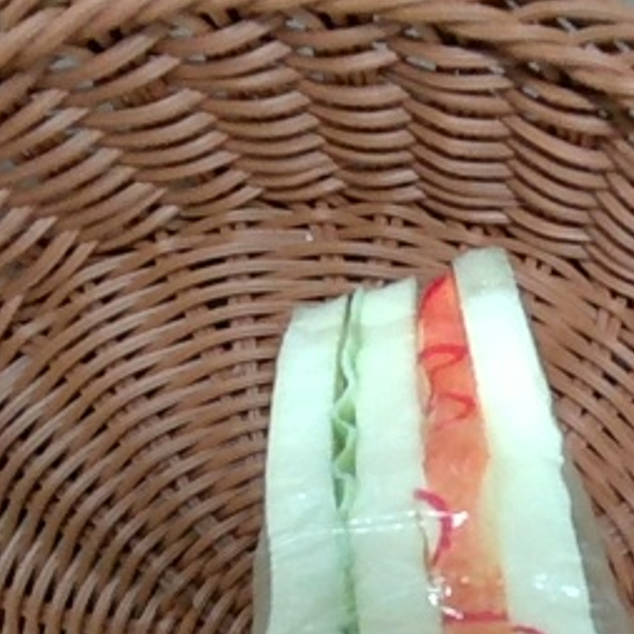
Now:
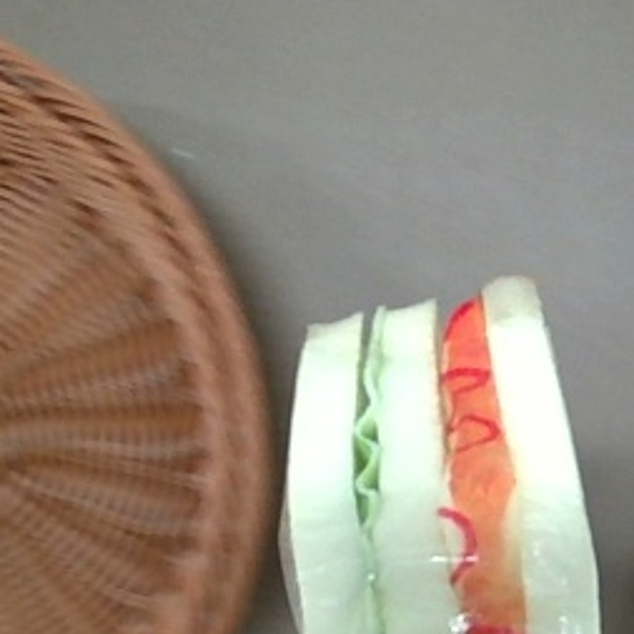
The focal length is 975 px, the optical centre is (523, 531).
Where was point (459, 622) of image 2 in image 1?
moved
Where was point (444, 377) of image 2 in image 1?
moved
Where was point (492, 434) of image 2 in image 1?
moved
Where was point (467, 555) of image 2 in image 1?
moved
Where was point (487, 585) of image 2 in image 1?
moved
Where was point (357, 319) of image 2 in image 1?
moved
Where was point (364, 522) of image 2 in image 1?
moved
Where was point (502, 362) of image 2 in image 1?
moved
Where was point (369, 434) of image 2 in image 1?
moved
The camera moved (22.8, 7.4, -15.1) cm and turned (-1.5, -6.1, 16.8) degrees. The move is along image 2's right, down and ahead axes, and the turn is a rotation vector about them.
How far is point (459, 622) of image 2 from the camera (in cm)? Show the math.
In image 1: it moved, so can't triangulate
Estimated depth: about 14.3 cm
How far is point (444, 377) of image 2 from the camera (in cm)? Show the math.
In image 1: it moved, so can't triangulate
Estimated depth: about 17.2 cm
